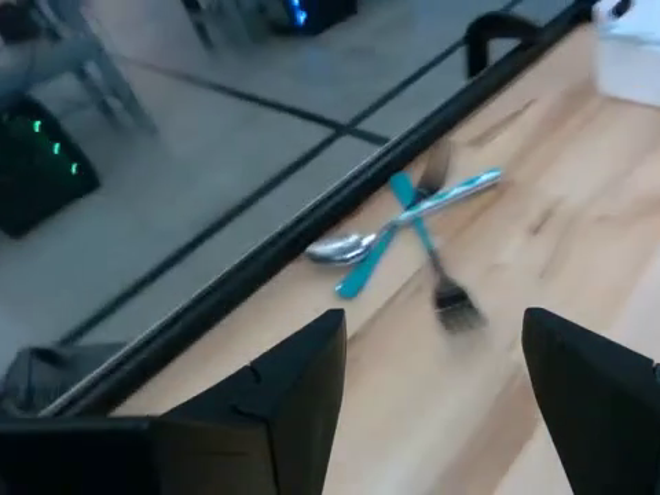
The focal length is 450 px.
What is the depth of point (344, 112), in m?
2.355
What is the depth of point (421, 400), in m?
0.269
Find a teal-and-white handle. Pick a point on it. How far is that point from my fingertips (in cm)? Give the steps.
Where the fingertips would meet: pixel (436, 330), depth ≈ 11.0 cm
Teal-and-white handle: pixel (487, 179), depth ≈ 38.2 cm
Ahead = object depth - fingertip depth = 38.2 - 11.0 = 27.2 cm
Right of the fingertips ≈ 6.9 cm
Down from the fingertips ≈ -8.1 cm
Straight-line distance = √(ahead² + right² + down²) = √(27.2² + 6.9² + (-8.1)²) = 29.2 cm
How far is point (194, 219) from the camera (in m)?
1.968
